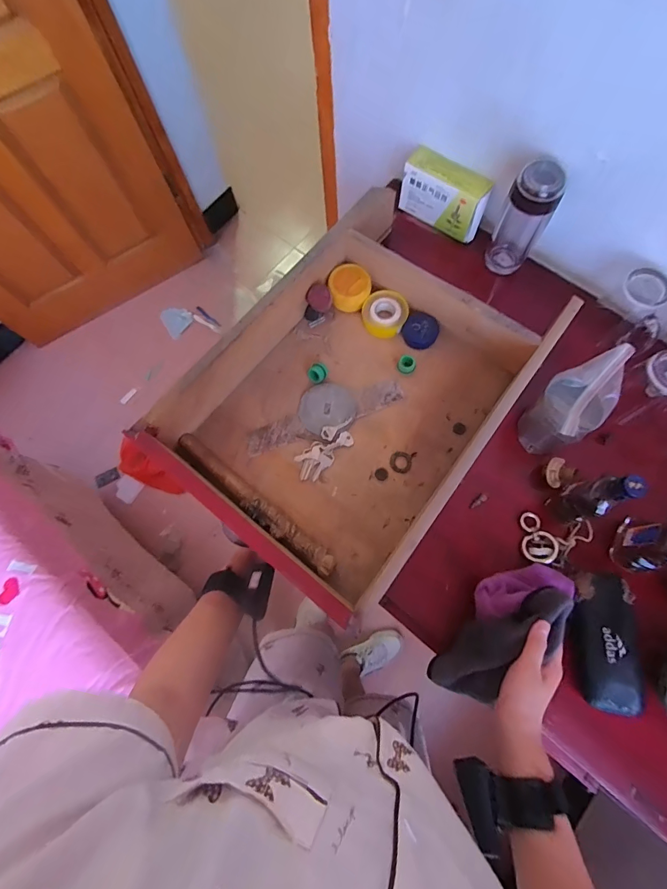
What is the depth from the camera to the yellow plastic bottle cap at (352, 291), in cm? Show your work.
Opposite edges: (349, 262), (349, 313)
Actual size parallel to the image plane: about 8.4 cm
Apparent size = 313 - 262 = 51 px
Focal length: about 390 px
Distance = focal length * actual size / apparent size = 390 * 8.4 / 51 = 64.2 cm
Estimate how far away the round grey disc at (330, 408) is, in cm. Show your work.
Opposite edges: (297, 411), (357, 411)
Actual size parallel to the image plane: about 9.3 cm
Apparent size = 357 - 297 = 60 px
Distance = focal length * actual size / apparent size = 390 * 9.3 / 60 = 60.5 cm
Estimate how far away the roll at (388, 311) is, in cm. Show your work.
Opposite edges: (385, 289), (385, 339)
Actual size parallel to the image plane: about 8.1 cm
Apparent size = 339 - 289 = 50 px
Distance = focal length * actual size / apparent size = 390 * 8.1 / 50 = 63.2 cm
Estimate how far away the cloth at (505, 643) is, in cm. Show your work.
Opposite edges: (444, 689), (566, 593)
Actual size parallel to the image plane: about 18.7 cm
Apparent size = sqrt((566 - 444)^2 + (689 - 593)^2) = 155 px
Distance = focal length * actual size / apparent size = 390 * 18.7 / 155 = 47.1 cm
